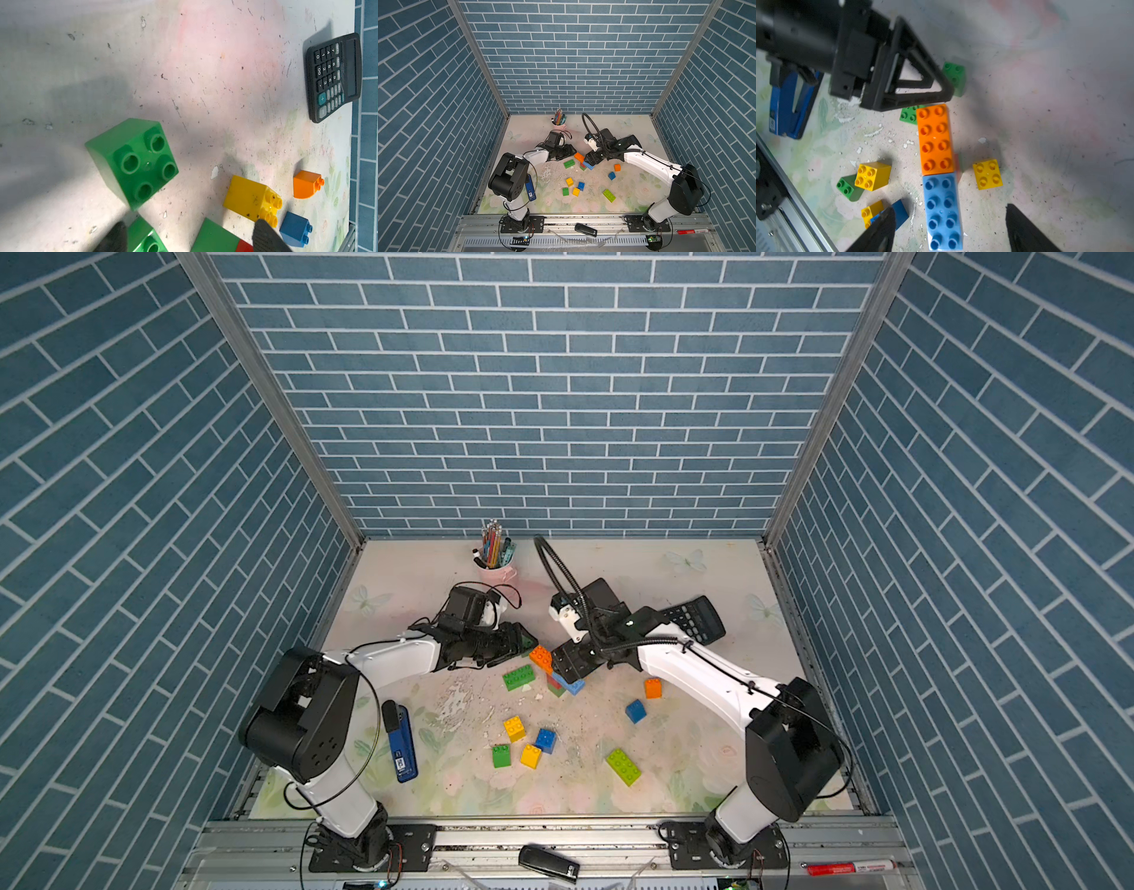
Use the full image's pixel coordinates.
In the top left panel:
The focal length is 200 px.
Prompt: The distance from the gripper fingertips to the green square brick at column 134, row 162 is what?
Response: 1.5 in

